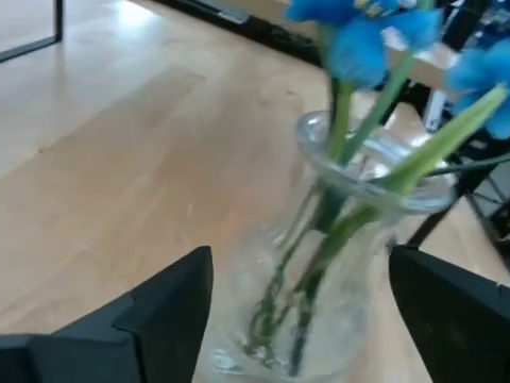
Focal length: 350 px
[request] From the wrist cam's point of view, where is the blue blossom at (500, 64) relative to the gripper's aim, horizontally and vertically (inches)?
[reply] Right by 2.9 inches, then up by 2.3 inches
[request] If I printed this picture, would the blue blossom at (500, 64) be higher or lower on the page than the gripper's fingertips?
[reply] Higher
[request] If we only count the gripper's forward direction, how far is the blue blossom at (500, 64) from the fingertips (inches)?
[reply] 1.4 inches
